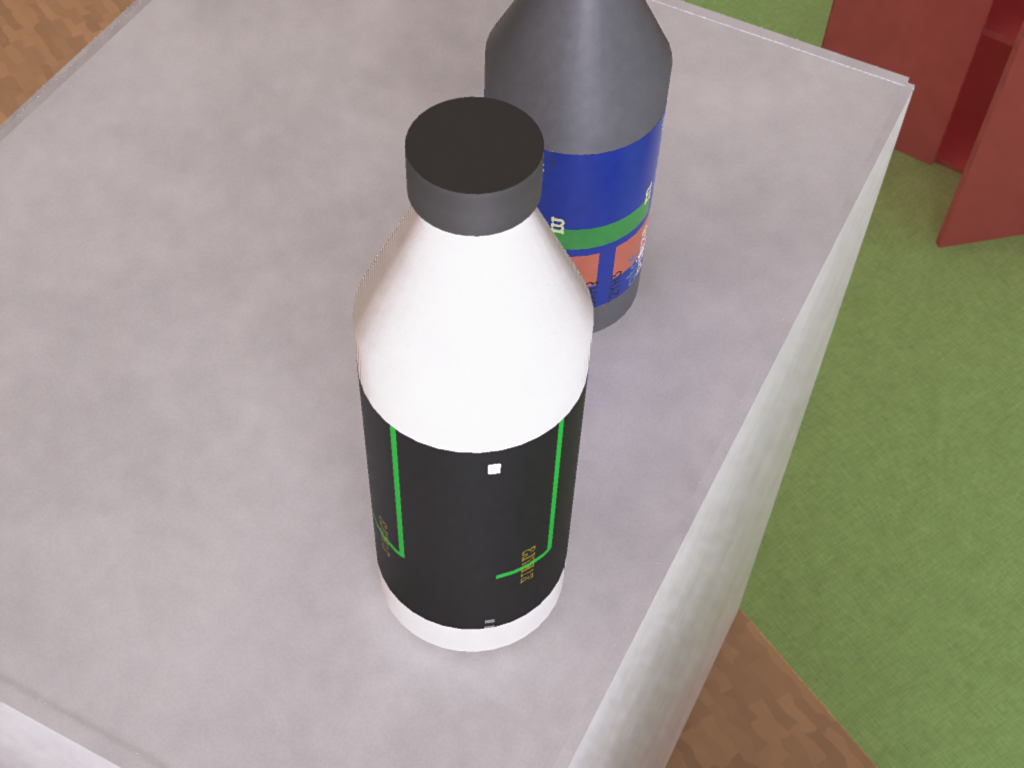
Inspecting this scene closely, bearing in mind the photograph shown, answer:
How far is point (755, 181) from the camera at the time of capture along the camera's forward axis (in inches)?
21.81

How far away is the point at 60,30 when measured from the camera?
52.20 inches

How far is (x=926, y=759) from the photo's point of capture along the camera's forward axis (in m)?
1.855

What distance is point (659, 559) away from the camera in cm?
45.0

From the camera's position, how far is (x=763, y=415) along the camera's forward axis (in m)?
0.546

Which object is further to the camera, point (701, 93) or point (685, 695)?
point (685, 695)

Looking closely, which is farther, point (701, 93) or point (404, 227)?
point (701, 93)

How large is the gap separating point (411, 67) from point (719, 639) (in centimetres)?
46.7

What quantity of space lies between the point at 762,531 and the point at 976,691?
120.2cm

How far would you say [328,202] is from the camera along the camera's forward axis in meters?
0.541

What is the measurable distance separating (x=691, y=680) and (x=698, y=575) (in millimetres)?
255

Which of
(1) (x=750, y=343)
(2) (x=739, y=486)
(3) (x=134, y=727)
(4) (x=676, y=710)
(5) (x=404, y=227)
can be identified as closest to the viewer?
(5) (x=404, y=227)

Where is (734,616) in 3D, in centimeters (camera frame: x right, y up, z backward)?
(15.4, -16.1, -96.3)

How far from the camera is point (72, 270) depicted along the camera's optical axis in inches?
20.34

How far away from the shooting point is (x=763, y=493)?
731mm

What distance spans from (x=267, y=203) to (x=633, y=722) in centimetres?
25.0

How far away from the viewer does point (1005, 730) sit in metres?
1.882

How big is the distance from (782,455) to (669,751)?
236 mm

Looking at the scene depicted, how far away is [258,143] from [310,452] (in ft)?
0.501

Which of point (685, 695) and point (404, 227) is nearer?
point (404, 227)

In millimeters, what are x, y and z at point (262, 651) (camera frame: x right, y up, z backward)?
(-77, -82, -427)

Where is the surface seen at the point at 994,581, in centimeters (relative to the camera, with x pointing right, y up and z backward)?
(70.1, -28.7, -201.9)

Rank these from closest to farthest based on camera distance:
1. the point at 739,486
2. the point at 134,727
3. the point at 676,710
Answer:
the point at 134,727 < the point at 739,486 < the point at 676,710
